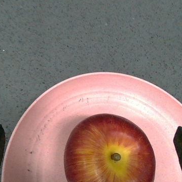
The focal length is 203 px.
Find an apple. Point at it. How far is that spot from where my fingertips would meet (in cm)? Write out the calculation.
Where the fingertips would meet: pixel (89, 133), depth ≈ 10.2 cm
Apple: pixel (109, 160), depth ≈ 15.5 cm
Ahead = object depth - fingertip depth = 15.5 - 10.2 = 5.3 cm
Right of the fingertips ≈ 2.1 cm
Down from the fingertips ≈ 3.1 cm
Straight-line distance = sqrt(ahead^2 + right^2 + down^2) = sqrt(5.3^2 + 2.1^2 + 3.1^2) = 6.5 cm
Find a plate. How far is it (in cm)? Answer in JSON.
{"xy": [48, 139], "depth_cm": 22.1}
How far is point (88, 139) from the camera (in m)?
0.160
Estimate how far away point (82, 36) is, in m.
0.307
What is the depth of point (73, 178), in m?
0.159
